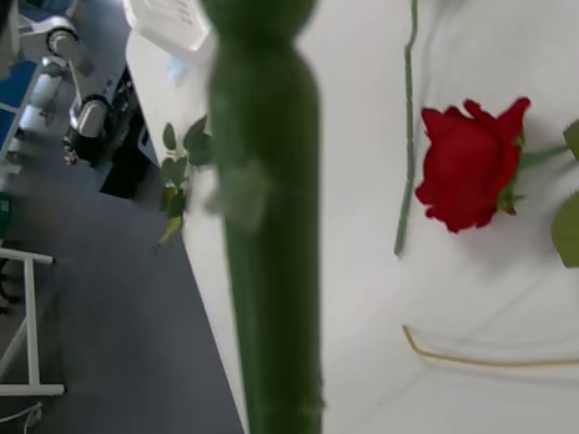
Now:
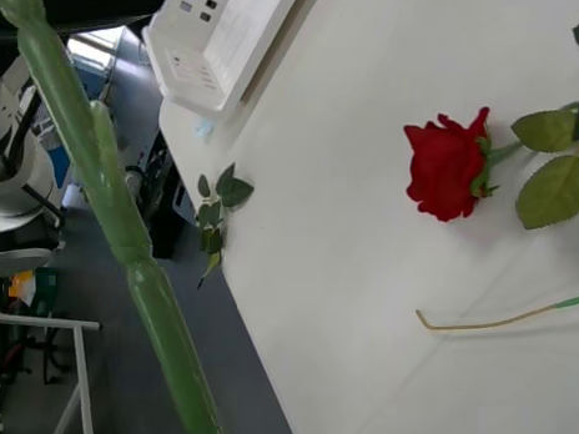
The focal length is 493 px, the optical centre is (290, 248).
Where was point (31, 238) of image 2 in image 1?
out of view
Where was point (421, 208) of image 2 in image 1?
[429, 213]
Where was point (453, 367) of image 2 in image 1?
[440, 400]
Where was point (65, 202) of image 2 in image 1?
[23, 124]
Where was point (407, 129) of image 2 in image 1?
[425, 112]
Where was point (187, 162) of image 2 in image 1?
[153, 106]
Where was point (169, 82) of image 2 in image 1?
[137, 10]
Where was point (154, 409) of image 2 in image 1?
[103, 352]
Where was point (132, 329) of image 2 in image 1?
[86, 268]
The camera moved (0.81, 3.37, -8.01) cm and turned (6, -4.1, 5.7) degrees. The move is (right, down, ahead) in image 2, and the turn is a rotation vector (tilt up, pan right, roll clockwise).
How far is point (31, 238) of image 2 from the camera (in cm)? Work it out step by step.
Same point in image 1: out of view, so can't triangulate
Estimated depth ≈ 43.2 cm
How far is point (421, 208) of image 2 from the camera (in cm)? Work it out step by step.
Same point in image 1: (429, 213)
Lens distortion: small
With the camera's turn undone = (429, 213) rotated by (-6, 4.1, -5.7) degrees = (466, 249)
Disparity in x = 466 − 421 = 45 px
Pixels from centre = 466 − 290 = 176 px
Depth = (focal length × move right − pixels from centre × move ahead) / disparity = (493 × 0.81 − 176 × (-8.01)) / 45 = (399.33 − (-1409.76)) / 45 = 1809.09 / 45 = 40.2 cm
